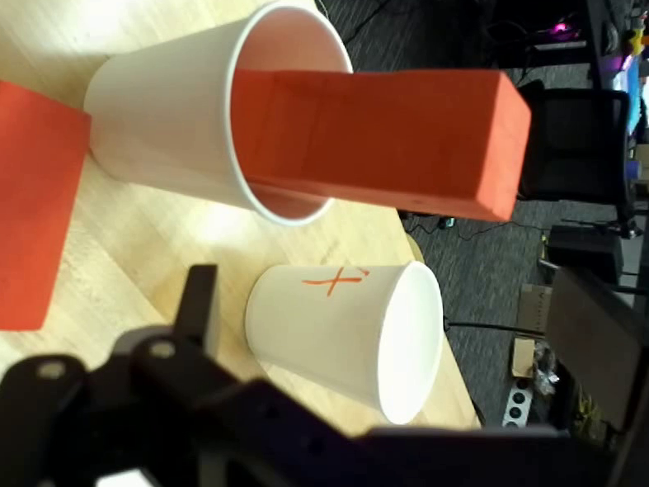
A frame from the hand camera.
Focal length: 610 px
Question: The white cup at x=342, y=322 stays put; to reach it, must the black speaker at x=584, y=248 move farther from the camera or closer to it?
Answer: closer

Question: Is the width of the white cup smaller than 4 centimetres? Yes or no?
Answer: No

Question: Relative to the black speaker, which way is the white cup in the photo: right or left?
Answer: left

